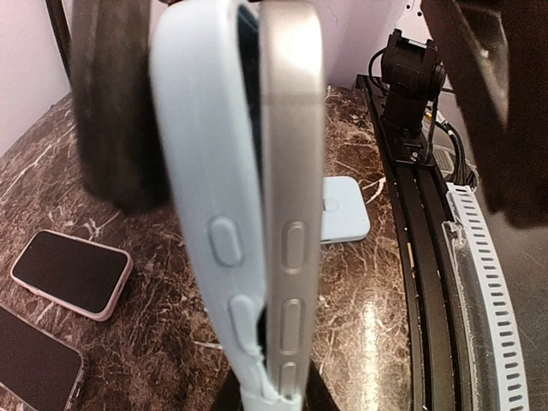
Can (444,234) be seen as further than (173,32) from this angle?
Yes

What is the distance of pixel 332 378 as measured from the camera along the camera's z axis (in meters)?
0.196

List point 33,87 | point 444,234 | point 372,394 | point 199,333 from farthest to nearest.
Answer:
point 33,87 > point 444,234 > point 199,333 > point 372,394

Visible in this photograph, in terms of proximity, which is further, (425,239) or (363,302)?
(425,239)

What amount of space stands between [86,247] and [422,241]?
0.355 m

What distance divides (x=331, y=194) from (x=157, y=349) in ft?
0.737

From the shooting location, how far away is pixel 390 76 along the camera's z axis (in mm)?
339

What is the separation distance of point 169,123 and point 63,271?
11.64 inches

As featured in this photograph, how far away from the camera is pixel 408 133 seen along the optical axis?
0.387m

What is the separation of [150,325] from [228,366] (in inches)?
3.03

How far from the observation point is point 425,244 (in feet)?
0.911

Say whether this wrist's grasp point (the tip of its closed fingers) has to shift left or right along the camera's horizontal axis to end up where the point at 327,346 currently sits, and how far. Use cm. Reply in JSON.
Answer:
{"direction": "right", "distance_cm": 4.6}

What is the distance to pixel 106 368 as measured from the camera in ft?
0.644

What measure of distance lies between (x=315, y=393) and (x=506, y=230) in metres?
0.360

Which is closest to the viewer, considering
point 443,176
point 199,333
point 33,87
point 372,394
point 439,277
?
point 372,394

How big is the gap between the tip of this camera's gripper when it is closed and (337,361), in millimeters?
142

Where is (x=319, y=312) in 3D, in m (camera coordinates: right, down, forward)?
(0.045, 0.090, 0.236)

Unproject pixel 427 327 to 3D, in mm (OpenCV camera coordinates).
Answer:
(141, 106, 218)

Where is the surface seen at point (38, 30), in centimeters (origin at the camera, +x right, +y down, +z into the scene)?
(-55.5, -42.9, 47.2)

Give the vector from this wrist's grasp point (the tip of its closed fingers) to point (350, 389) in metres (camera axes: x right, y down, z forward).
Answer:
(0.061, 0.085, 0.097)

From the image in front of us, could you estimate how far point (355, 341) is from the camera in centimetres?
21.6

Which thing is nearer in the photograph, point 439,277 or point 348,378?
point 348,378

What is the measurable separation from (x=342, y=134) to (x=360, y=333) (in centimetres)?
28.8

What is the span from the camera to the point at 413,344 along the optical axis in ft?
0.686

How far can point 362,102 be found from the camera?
485mm

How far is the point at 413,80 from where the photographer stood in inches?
12.68

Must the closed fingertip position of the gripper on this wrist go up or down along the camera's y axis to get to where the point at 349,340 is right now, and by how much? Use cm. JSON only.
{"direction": "down", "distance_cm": 5.5}
